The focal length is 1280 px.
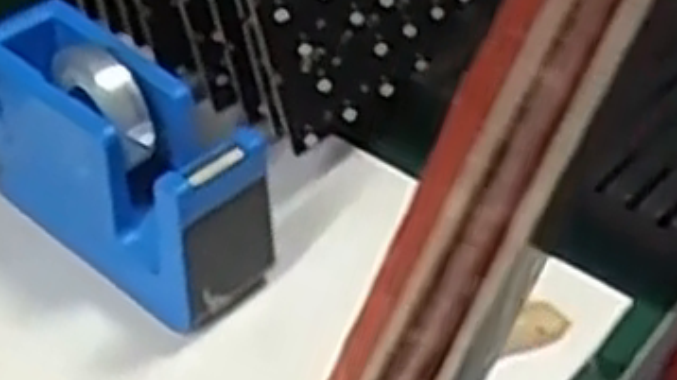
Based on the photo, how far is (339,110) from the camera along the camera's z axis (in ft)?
1.815

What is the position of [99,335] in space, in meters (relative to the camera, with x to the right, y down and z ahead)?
(-0.093, 0.056, 0.504)

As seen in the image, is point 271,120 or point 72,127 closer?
point 72,127

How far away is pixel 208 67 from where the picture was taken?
555mm

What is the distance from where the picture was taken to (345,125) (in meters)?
0.561

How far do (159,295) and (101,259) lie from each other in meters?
0.036

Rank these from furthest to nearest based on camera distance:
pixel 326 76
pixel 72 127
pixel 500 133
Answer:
1. pixel 326 76
2. pixel 72 127
3. pixel 500 133

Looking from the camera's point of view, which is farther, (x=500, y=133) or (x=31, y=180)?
(x=31, y=180)

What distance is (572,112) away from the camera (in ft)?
0.515

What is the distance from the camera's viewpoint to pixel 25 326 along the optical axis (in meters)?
0.503

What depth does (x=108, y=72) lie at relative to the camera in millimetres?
490

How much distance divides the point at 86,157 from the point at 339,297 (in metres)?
0.114

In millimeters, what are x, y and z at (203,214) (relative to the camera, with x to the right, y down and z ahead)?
(-48, 9, 464)

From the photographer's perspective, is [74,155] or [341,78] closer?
[74,155]

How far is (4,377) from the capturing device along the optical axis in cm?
48.1

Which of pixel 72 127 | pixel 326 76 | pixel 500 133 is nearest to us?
pixel 500 133

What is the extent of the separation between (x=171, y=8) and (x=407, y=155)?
0.402ft

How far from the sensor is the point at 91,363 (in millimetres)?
489

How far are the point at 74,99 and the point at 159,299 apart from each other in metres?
0.084

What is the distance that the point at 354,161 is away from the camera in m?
0.579

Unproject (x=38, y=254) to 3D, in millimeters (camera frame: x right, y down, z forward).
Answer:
(-124, 27, 540)

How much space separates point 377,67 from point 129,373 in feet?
0.568

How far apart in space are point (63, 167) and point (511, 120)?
37.9 cm
